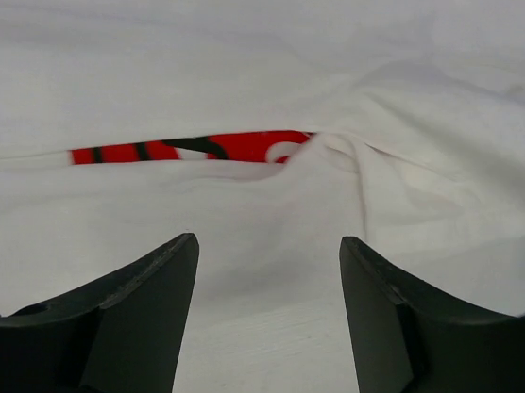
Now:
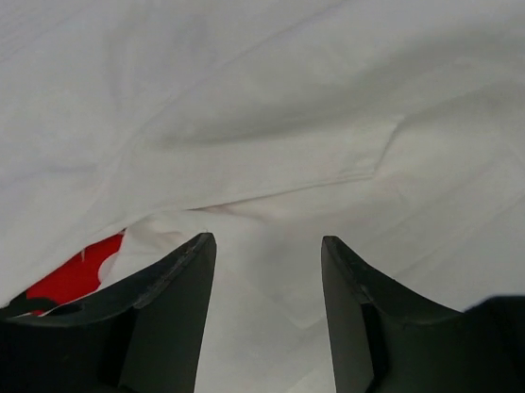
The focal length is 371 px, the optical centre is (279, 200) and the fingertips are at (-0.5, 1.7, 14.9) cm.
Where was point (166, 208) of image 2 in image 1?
[356, 136]
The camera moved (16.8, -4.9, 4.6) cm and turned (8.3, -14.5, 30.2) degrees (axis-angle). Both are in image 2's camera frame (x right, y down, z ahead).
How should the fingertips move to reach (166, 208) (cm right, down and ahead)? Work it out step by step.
In image 1: (356, 136)
Lens distortion: small
Corrected for the turn = (356, 136) rotated by (-8.3, 14.5, -30.2) degrees = (422, 129)
Parallax in x = 422 - 166 = 256 px
Pixels from centre = 422 - 279 = 143 px
Depth = (focal length * move right - pixels from centre * move ahead) / parallax = (371 * 16.8 - 143 * 4.6) / 256 = (6232.8 - 657.8) / 256 = 5575 / 256 = 21.8 cm
Right of the camera = (x - centre x) * depth / focal length = (166 - 279) * 21.8 / 371 = -6.6 cm
Down from the camera = (y - centre y) * depth / focal length = (208 - 200) * 21.8 / 371 = 0.5 cm
From the fingertips = (right, down, depth) - fingertips = (-6.6, 0.5, 21.8) - (-0.5, 1.7, 14.9) = (-6.1, -1.2, 6.9) cm
If I closed now, would that point be between the fingertips? no
